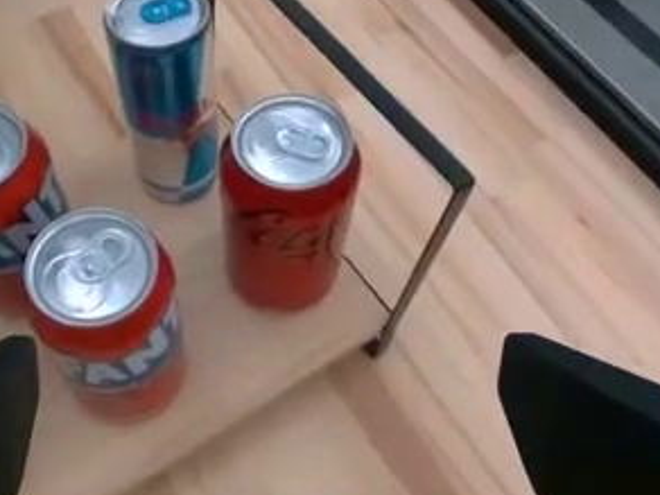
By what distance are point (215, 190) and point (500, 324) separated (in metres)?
0.198

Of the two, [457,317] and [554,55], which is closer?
[457,317]

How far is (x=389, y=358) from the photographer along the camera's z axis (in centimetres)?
46.4

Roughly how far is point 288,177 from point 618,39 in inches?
68.23

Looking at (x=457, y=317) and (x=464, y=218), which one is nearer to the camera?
(x=457, y=317)

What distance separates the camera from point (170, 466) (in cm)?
41.3

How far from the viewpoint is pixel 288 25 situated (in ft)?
1.959

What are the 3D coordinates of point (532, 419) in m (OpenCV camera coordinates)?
(0.026, 0.023, 0.104)

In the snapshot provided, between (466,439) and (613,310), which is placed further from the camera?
(613,310)

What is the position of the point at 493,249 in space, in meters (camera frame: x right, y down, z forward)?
(0.106, 0.001, 0.512)

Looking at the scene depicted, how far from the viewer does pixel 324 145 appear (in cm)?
33.1

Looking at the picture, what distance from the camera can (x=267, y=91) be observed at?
560 mm

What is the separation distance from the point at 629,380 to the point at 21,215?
28.9cm

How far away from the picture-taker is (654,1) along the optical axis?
191.9 centimetres

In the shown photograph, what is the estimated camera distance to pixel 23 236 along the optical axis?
330 millimetres

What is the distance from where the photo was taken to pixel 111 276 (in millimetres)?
289

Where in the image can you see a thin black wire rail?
(342, 50)

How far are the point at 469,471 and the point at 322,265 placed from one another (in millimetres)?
154
